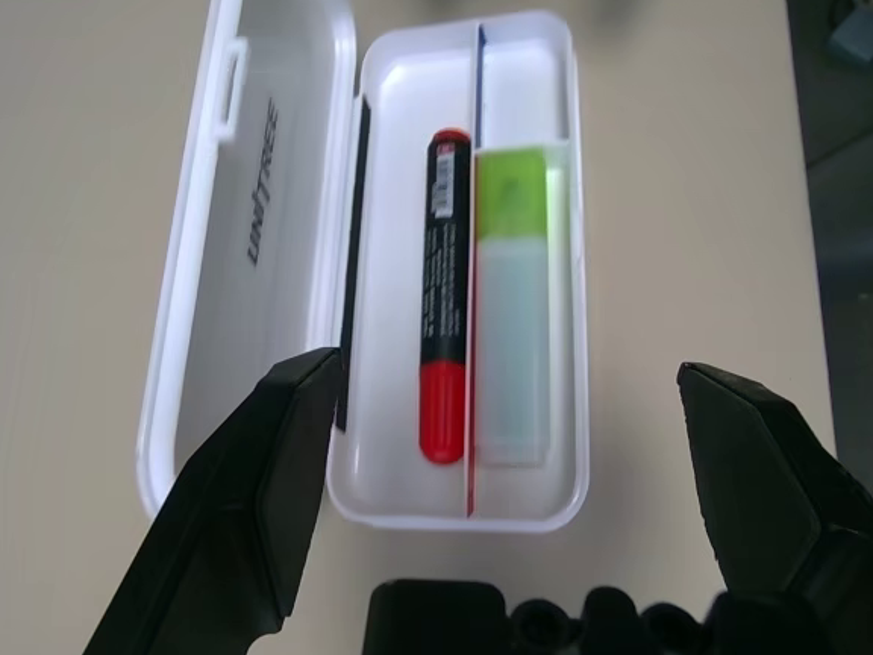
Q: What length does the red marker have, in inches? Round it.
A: 5
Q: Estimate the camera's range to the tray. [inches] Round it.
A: 10
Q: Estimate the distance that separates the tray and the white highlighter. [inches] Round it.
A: 5
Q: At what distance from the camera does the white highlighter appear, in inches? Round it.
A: 8
